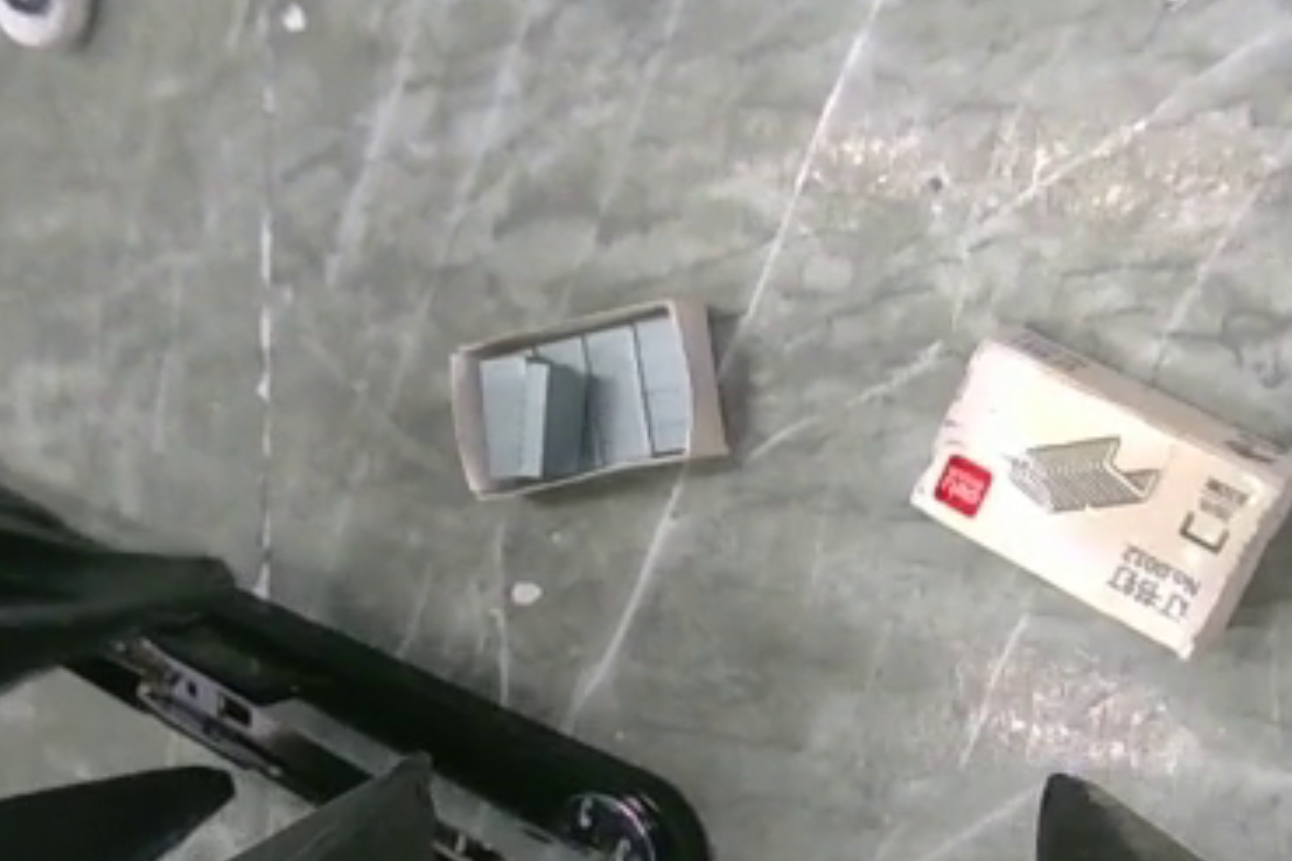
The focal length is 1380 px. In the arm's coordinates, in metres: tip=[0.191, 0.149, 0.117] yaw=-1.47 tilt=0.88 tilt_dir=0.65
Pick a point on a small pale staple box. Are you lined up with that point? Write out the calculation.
Small pale staple box: pixel (1108, 484)
Spot straight below the gripper: (1084, 656)
Error right in the picture ~ 0.009 m
Error up in the picture ~ 0.030 m
Picture right, in the arm's axes = (cos(yaw), sin(yaw)) = (cos(-1.47), sin(-1.47)) = (0.101, -0.995)
Picture up, in the arm's axes = (-sin(yaw), cos(yaw)) = (0.995, 0.101)
Move = error right * picture right + error up * picture up = 0.009 * (0.101, -0.995) + 0.030 * (0.995, 0.101) = (0.031, -0.006) m
Target = tip + move = (0.191, 0.149) + (0.031, -0.006) = (0.222, 0.143) m
Length of the move = sqrt(0.031**2 + (-0.006)**2) = 0.032 m
Lined up (within 0.02 m)? 0.032 >= 0.02, so no
